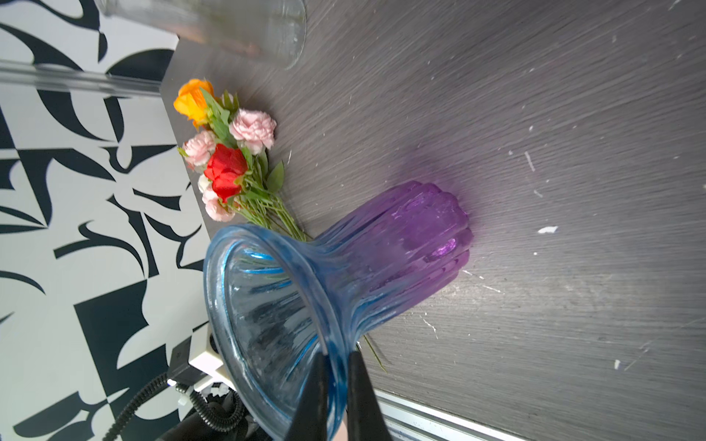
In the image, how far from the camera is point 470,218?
247 mm

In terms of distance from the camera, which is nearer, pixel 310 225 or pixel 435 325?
pixel 435 325

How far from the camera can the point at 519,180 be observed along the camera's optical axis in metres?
0.215

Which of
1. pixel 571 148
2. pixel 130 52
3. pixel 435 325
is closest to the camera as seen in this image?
pixel 571 148

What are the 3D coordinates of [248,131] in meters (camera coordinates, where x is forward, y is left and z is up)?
(0.365, 0.137, 0.125)

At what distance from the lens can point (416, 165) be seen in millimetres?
270

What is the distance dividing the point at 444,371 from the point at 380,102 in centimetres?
31.6

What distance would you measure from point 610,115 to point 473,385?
27.7cm

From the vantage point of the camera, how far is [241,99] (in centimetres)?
44.5

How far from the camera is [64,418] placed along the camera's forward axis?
511mm

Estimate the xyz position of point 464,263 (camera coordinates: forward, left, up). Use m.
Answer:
(0.257, -0.129, -0.041)

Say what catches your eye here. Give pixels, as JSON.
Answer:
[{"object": "blue-to-purple glass vase", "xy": [381, 259]}]

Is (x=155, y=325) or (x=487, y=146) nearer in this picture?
(x=487, y=146)

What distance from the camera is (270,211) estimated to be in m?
0.465

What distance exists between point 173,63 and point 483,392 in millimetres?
835

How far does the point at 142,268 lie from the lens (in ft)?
2.084

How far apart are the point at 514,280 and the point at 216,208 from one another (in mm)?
473

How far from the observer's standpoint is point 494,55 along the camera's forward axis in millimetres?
205
